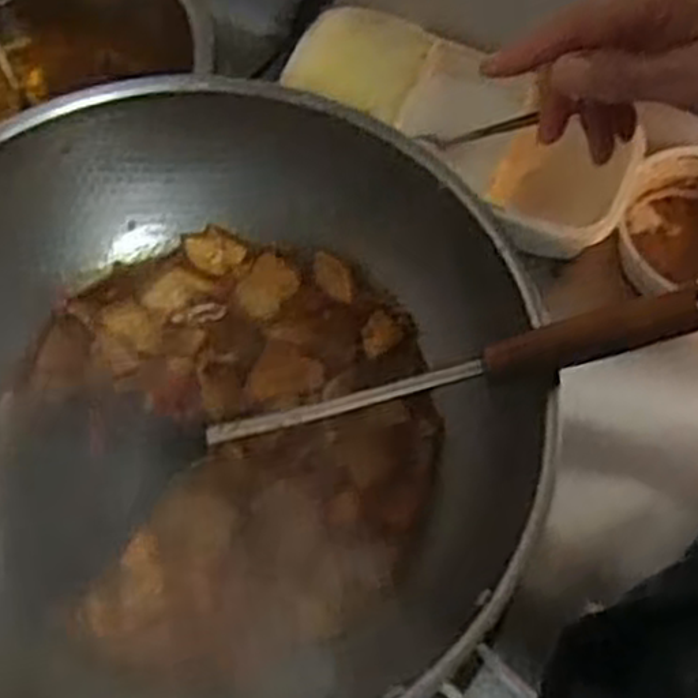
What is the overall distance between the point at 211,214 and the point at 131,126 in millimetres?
67

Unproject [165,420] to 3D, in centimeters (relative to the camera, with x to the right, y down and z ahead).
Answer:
(-9.2, 3.6, 53.2)

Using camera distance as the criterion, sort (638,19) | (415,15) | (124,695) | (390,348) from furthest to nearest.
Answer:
(415,15) → (390,348) → (124,695) → (638,19)

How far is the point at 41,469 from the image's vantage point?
50.3 centimetres

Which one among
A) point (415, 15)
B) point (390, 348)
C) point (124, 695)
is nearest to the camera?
point (124, 695)

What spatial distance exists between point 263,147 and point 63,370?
0.156 m

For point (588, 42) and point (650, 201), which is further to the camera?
point (650, 201)

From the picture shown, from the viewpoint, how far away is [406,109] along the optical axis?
70.7 cm

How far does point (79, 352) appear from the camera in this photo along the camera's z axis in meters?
0.550

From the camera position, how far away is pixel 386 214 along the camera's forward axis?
0.588 m

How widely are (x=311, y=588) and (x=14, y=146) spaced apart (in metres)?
0.264

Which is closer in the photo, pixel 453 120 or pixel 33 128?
pixel 33 128

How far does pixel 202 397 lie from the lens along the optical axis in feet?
1.781

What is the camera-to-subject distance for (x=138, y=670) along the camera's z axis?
49.1 centimetres

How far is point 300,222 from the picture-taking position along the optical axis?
1.915 ft

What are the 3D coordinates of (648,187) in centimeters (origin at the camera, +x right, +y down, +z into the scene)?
(20.8, -11.2, 72.3)

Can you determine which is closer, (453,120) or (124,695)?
(124,695)

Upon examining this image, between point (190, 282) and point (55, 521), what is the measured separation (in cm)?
14.7

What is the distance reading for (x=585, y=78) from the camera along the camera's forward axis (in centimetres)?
43.7

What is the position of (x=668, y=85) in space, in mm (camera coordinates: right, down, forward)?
(133, -110, 431)

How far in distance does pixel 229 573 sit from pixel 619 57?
29.8 centimetres

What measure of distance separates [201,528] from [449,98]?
0.350 meters

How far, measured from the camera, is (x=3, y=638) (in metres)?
0.477
